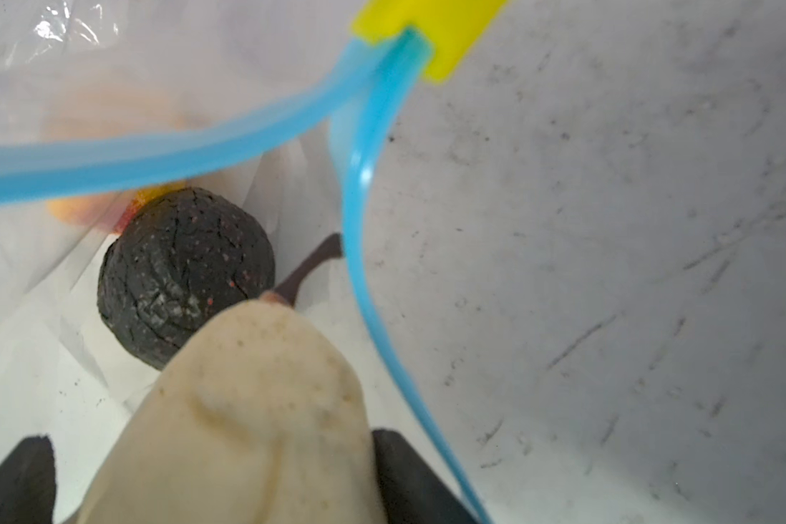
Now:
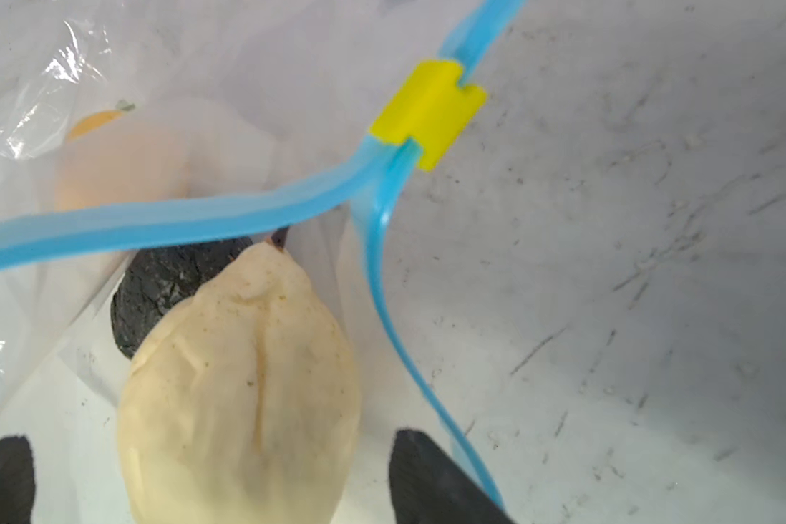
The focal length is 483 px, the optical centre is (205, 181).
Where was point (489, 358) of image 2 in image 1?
[522, 348]
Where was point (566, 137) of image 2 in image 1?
[626, 81]
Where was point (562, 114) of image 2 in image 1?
[621, 53]
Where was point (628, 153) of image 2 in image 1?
[708, 98]
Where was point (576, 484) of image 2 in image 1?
[627, 501]
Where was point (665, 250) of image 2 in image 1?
[755, 220]
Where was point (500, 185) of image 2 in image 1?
[540, 141]
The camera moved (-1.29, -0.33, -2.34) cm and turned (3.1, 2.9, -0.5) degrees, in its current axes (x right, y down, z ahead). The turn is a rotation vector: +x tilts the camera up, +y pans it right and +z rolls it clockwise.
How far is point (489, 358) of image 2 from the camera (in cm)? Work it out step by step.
In image 1: (522, 348)
Lens distortion: small, but non-square pixels can throw off triangulation
Depth by eye ≈ 15.6 cm
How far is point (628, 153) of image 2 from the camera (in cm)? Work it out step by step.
In image 1: (708, 98)
Lens distortion: small
With the camera's turn undone = (708, 98) rotated by (-3.1, -2.9, 0.5) degrees = (657, 132)
Parallax in x = 657 - 628 = 29 px
Pixels from centre = 657 - 205 = 452 px
Depth = (focal length · move right - pixels from centre · move ahead) / parallax = (483 · (-1.29) - 452 · (-2.34)) / 29 = (-623.07 - (-1057.68)) / 29 = 434.61 / 29 = 15.0 cm
